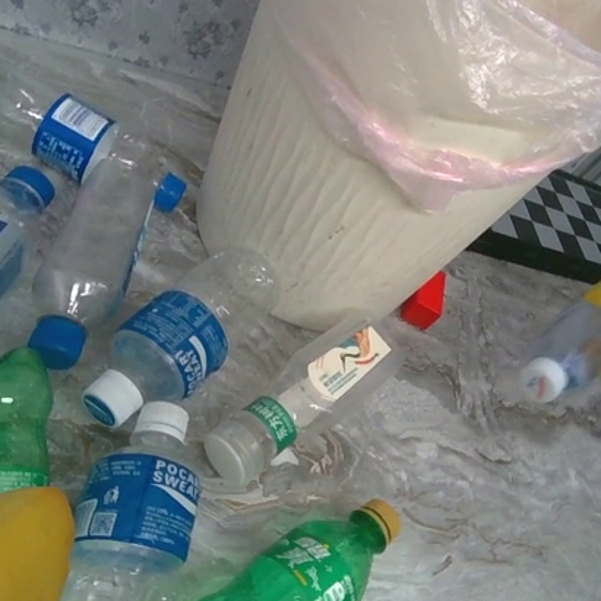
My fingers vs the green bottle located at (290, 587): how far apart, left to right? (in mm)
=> 34 millimetres left
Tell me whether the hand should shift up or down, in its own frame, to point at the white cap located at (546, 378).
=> down
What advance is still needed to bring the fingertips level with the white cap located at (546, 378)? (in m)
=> 0.313 metres
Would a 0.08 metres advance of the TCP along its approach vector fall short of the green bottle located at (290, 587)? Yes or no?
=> yes
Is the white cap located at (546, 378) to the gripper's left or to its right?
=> right
